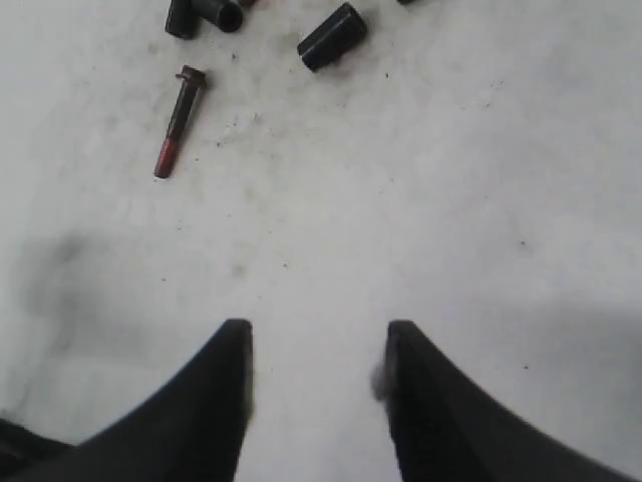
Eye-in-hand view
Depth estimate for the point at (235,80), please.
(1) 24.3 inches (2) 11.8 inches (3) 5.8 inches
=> 2
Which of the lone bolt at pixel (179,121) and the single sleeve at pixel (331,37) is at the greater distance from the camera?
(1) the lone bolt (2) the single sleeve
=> 1
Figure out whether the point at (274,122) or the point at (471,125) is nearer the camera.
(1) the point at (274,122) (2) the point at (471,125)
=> 2
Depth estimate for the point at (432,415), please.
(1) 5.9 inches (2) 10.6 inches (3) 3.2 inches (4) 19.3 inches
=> 3
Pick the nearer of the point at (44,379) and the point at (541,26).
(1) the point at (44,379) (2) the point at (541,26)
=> 2
